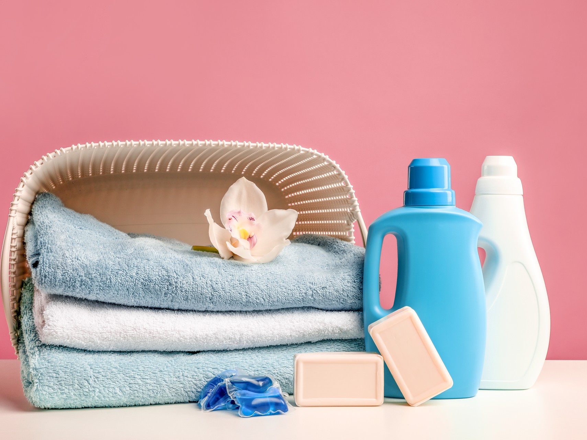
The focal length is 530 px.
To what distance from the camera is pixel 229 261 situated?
0.60 m

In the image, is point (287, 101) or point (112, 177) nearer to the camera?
point (112, 177)

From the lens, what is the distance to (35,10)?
36.7 inches

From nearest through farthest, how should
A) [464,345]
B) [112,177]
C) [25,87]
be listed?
[464,345] → [112,177] → [25,87]

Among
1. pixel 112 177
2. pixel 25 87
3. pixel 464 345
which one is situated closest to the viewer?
pixel 464 345

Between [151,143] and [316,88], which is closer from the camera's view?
[151,143]

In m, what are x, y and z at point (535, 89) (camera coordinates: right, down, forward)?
(0.48, -0.26, 1.05)

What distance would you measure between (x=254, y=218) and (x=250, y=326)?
14cm

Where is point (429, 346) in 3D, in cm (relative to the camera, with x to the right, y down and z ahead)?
(14, 13, 55)

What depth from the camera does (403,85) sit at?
1.05 meters

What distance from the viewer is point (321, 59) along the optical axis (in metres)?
1.02

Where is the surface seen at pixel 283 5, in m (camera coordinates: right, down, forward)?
(-0.02, -0.41, 1.01)

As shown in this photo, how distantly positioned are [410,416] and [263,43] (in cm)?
74

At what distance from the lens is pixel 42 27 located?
36.7 inches

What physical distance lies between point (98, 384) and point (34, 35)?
689mm

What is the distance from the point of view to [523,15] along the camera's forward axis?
1.05 meters

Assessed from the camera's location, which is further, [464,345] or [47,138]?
[47,138]

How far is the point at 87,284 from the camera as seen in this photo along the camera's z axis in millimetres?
523

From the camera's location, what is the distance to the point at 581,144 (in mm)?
1056

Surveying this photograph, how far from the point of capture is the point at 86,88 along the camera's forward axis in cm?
95

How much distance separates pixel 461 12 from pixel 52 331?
3.07 ft

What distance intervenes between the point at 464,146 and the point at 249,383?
720 mm

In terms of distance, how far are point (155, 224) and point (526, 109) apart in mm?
749
